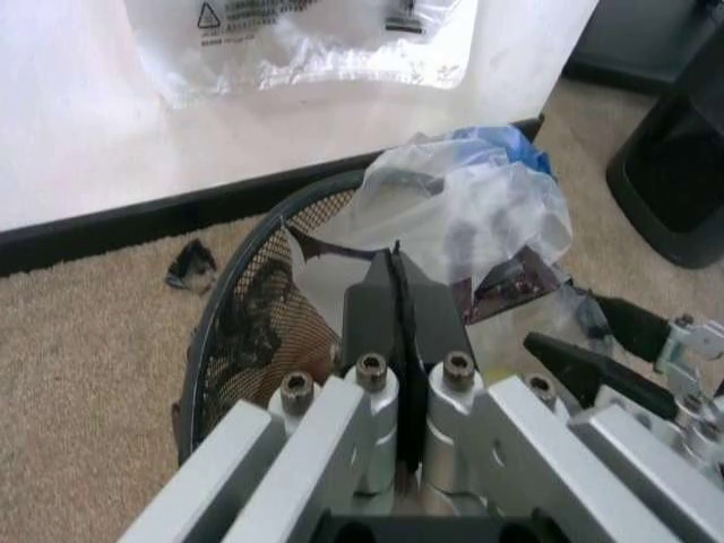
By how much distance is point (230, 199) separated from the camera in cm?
49.1

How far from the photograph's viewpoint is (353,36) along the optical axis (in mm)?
363

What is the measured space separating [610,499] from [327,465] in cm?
4.6

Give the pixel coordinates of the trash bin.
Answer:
(255, 307)

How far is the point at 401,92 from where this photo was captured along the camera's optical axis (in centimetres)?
51.3

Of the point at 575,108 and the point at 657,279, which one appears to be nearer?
the point at 657,279

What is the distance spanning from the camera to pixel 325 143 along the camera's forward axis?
20.09 inches

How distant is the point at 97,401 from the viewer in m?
0.386

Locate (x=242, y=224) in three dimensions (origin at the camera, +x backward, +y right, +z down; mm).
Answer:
(-515, -166, -52)

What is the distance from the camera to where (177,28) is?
30.2 cm

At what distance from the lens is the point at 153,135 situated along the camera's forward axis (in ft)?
1.298

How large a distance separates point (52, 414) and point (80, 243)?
0.149 m

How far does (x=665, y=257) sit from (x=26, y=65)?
92.8 centimetres

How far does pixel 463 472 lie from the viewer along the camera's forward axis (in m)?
0.092

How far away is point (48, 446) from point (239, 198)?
0.935 feet

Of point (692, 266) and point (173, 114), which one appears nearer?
point (173, 114)

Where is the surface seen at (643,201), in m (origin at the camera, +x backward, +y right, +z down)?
(-0.680, 0.524, -0.101)

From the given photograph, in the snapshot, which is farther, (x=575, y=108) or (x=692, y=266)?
(x=575, y=108)
